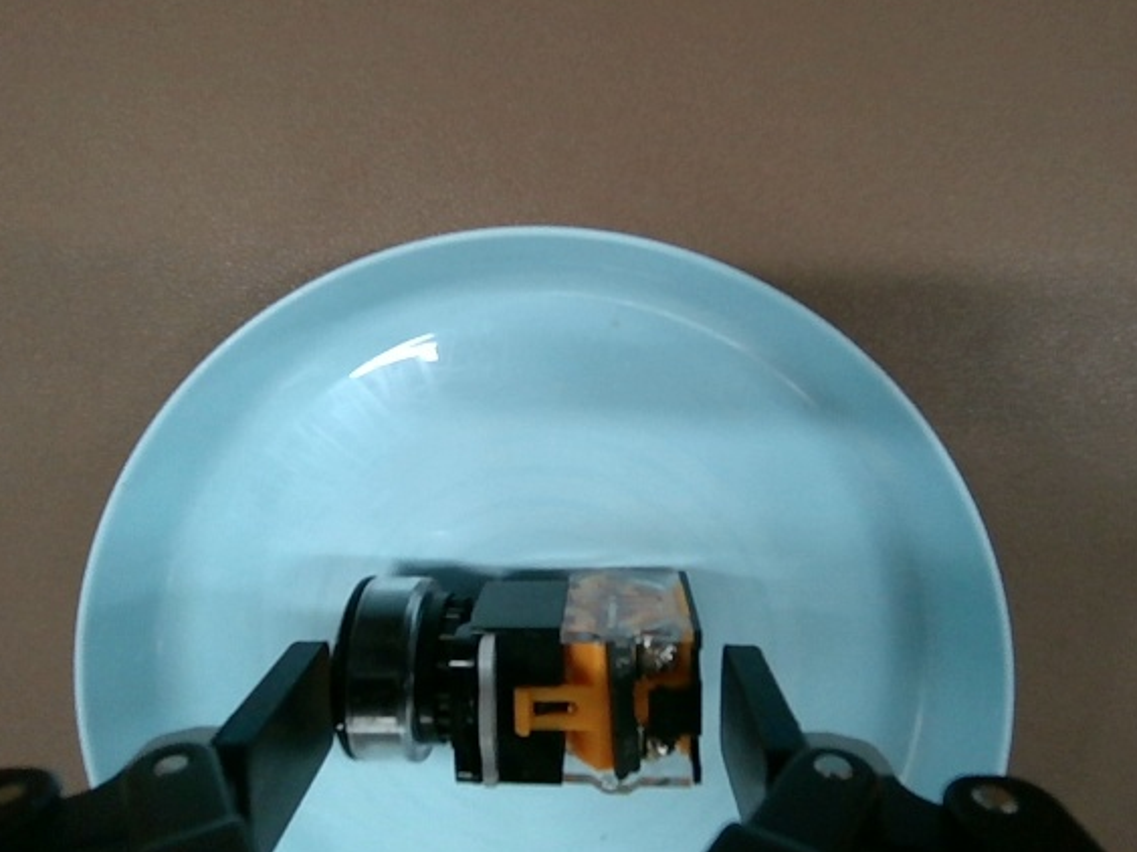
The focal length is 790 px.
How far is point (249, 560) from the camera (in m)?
0.166
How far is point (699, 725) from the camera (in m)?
0.137
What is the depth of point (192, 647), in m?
0.166
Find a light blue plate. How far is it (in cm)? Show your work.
Position in the image: (501, 398)
Edges: (91, 553), (990, 553)
Size in the image = 990 − 91 = 899 px
Real size ≈ 17.6 cm
Depth = focal length × real size / size in the image = 790 × 17.6 / 899 = 15.5 cm
